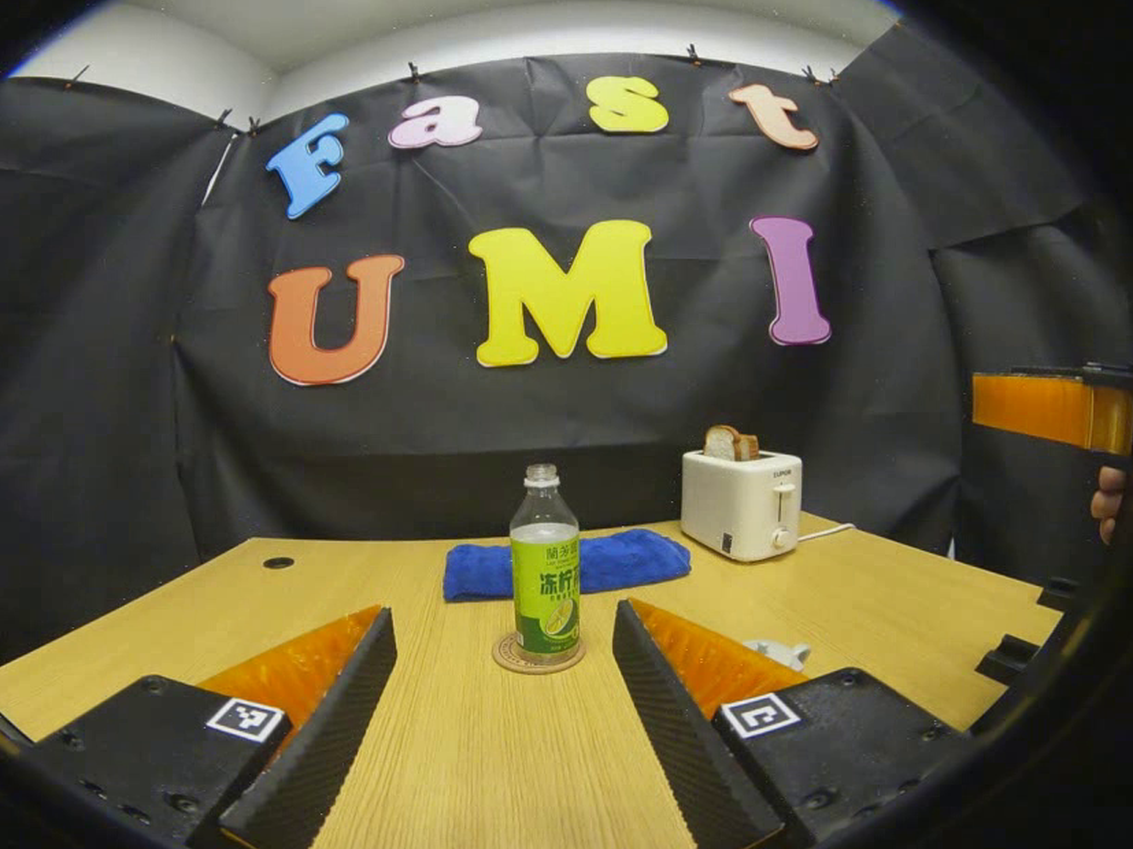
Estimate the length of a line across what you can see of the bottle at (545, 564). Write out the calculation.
Real span ≈ 5.4 cm
Edges: (511, 564), (578, 564)
Apparent span = 578 - 511 = 67 px
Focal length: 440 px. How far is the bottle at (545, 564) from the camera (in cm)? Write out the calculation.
Distance from the camera = focal length × real span / apparent span = 440 × 5.4 / 67 = 35.5 cm
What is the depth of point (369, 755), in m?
0.201
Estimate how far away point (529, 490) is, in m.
0.350
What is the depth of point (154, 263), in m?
0.673
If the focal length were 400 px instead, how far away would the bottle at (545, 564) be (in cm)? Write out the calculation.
Distance from the camera = focal length × real span / apparent span = 400 × 5.4 / 67 = 32.2 cm
